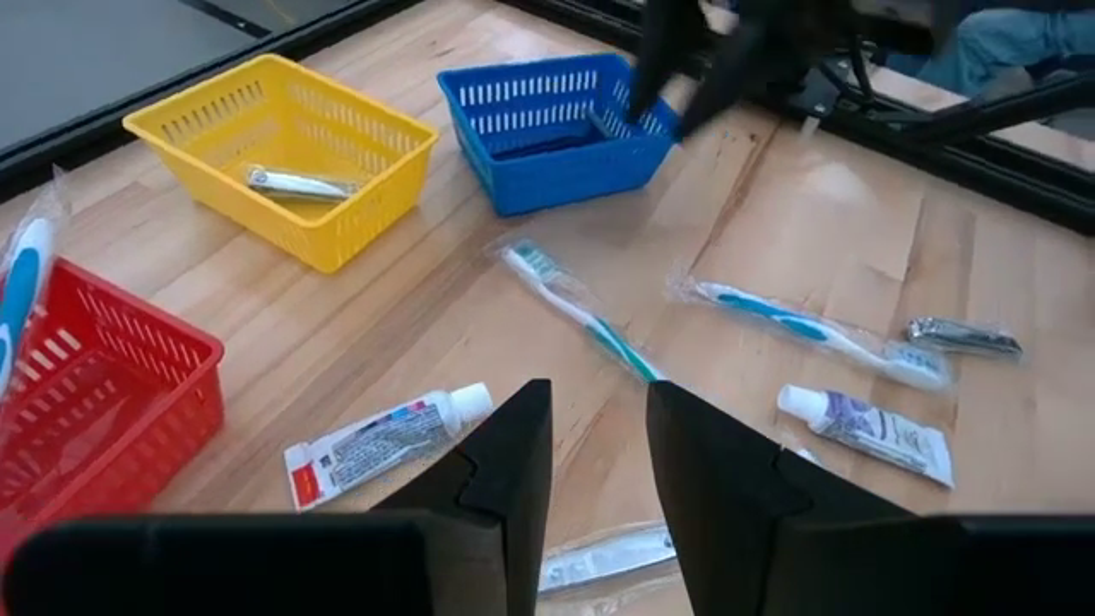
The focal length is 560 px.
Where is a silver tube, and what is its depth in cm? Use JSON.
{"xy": [301, 185], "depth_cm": 37.0}
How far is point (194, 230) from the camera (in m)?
0.35
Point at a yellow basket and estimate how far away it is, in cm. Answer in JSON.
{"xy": [283, 144], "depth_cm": 40.9}
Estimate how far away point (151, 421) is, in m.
0.22
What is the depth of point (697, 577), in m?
0.08
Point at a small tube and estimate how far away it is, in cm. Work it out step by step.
Pixel: (385, 442)
Edges: (289, 482), (492, 403)
Size in the image = sqrt((492 - 289)^2 + (482 - 403)^2) = 218 px
Actual size: about 10.3 cm
Depth = focal length * actual size / size in the image = 560 * 10.3 / 218 = 26.5 cm
